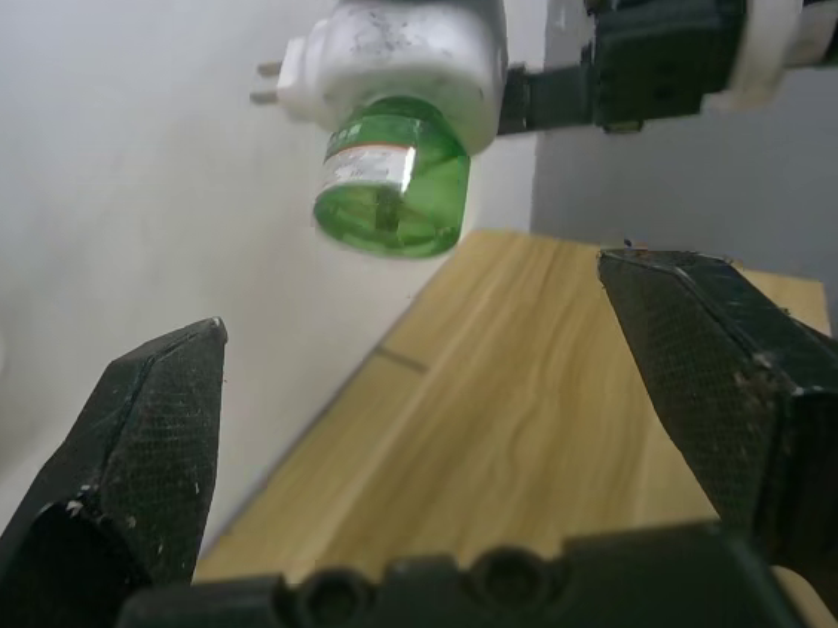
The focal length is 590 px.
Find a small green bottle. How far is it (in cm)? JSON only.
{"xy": [397, 167], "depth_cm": 13.4}
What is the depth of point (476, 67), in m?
0.14
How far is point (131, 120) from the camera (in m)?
0.24
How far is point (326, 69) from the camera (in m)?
0.15
